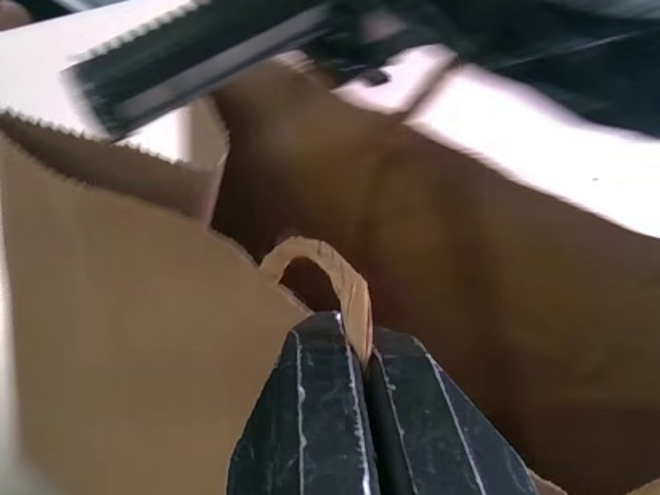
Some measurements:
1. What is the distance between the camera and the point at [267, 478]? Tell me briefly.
Depth: 61 millimeters.
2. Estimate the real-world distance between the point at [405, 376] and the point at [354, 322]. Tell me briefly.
My estimate is 12 millimeters.
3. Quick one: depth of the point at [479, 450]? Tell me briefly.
The point at [479, 450] sits about 66 millimeters away.
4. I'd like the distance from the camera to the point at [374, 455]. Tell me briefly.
Its depth is about 66 millimeters.
